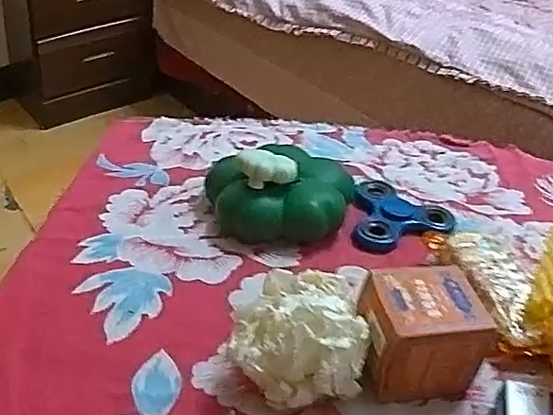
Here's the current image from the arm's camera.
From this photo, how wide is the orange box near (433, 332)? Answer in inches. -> 2 inches wide.
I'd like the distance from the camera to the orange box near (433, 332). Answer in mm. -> Approximately 240 millimeters.
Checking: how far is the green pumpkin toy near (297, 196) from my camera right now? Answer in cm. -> I'd estimate 34 centimeters.
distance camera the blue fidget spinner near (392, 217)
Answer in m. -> Looks like 0.37 meters.
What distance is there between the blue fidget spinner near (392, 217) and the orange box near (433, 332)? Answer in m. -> Looks like 0.14 meters.
